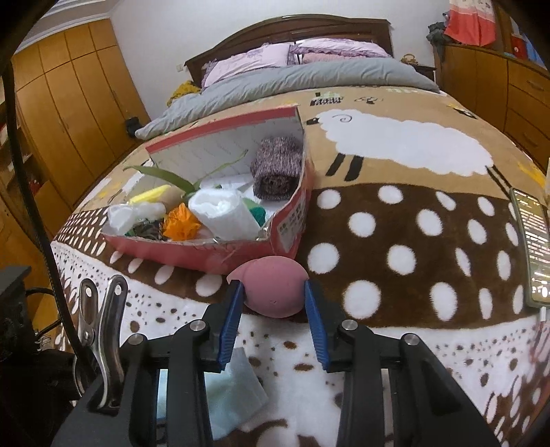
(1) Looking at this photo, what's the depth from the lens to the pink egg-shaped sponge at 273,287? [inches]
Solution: 4.6
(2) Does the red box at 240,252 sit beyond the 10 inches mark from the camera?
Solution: No
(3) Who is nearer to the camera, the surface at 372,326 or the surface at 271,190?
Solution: surface at 372,326
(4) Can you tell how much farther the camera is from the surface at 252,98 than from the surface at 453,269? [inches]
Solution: 27.8
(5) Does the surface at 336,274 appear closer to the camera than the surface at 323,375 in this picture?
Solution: No
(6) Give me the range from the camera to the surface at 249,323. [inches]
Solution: 5.7
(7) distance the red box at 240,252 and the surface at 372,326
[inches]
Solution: 4.1
